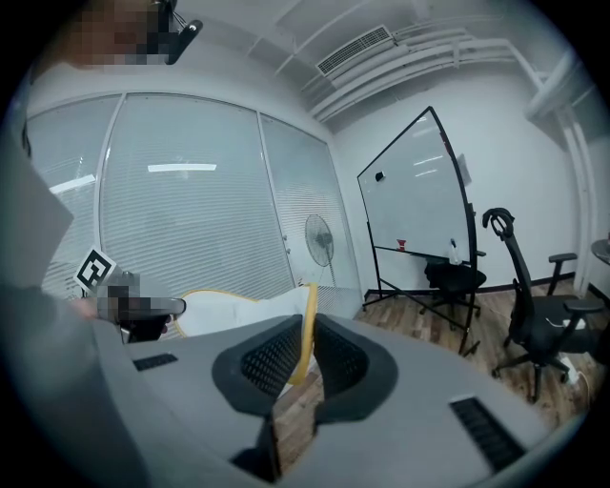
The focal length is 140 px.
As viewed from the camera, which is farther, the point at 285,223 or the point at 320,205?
the point at 320,205

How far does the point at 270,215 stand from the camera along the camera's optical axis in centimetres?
103.5

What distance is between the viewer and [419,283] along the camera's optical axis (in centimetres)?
153.0

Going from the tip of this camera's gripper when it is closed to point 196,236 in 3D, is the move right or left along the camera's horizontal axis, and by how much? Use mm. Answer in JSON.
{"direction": "left", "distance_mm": 603}

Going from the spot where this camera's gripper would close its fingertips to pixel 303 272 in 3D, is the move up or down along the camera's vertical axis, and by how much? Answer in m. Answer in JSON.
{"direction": "down", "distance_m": 0.189}

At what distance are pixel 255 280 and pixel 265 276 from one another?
0.075 metres

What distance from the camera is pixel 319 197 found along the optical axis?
1.504m

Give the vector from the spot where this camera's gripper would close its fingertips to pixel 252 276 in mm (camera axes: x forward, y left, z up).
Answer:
(786, 357, -162)

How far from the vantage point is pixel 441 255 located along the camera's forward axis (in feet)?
2.342

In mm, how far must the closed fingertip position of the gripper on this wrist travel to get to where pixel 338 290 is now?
1585

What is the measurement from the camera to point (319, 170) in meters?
1.565

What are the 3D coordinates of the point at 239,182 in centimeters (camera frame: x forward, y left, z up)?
(87.9, 46.1, 41.8)

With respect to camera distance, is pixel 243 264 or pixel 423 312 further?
pixel 423 312

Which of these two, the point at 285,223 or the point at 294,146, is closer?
the point at 285,223

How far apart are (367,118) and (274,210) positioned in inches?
73.90

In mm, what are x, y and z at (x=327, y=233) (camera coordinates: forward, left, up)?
(1531, -211, 118)

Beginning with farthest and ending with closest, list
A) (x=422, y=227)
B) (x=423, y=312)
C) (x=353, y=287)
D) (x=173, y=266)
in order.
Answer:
(x=353, y=287)
(x=423, y=312)
(x=422, y=227)
(x=173, y=266)

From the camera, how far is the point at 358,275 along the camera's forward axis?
1.973m

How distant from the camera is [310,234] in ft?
4.366

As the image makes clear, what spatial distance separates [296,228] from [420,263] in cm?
154.3

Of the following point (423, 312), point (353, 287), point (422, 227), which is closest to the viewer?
point (422, 227)

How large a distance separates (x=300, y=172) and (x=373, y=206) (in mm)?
820

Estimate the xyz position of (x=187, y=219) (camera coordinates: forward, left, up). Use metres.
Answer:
(0.642, 0.654, 0.132)

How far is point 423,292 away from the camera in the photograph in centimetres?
150.4

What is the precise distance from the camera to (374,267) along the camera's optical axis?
6.263 feet

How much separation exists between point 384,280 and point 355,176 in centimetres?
143.3

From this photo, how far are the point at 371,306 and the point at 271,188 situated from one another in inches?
71.95
